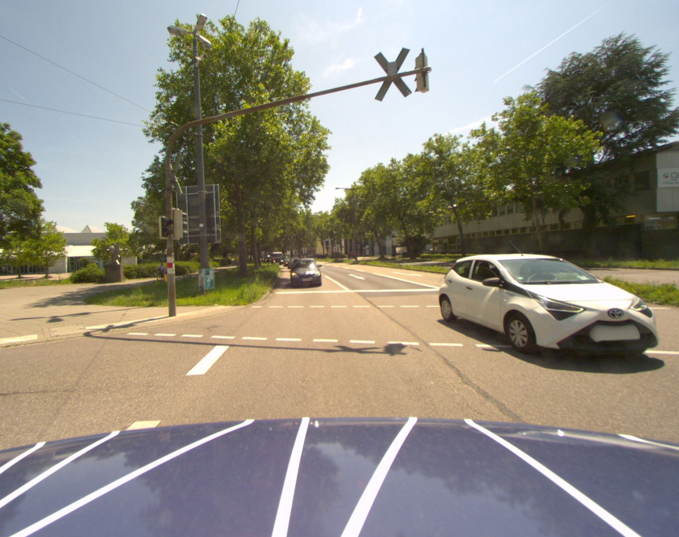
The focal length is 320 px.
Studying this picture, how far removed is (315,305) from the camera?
37.4 ft

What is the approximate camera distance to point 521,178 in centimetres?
2530

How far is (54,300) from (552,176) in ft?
104

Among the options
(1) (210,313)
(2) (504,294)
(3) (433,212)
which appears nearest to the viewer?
(2) (504,294)

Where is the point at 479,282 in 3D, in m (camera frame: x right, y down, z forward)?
(2.52, 0.24, 6.13)

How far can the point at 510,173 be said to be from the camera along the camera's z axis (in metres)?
24.8

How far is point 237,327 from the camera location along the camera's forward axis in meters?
7.71

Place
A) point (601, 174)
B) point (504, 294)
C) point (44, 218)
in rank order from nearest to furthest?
point (504, 294)
point (44, 218)
point (601, 174)

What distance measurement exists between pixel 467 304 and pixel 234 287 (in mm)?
12680

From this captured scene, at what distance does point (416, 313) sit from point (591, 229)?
29.4 m

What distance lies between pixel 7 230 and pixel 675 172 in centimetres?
5384

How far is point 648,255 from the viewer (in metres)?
29.2

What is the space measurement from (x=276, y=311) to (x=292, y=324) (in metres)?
2.28

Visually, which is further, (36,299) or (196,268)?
(196,268)

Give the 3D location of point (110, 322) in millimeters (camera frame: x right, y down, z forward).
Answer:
(-6606, 1543, 8509)

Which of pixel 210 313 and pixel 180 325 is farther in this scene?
pixel 210 313

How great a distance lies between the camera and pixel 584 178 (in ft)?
89.5

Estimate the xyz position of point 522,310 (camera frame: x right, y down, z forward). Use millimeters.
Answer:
(2779, 635, 5249)

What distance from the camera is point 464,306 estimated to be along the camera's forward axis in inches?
252

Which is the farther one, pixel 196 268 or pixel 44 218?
pixel 196 268

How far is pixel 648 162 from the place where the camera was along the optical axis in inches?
1110

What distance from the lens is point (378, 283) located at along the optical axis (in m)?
18.3

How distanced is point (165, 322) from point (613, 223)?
3213 cm
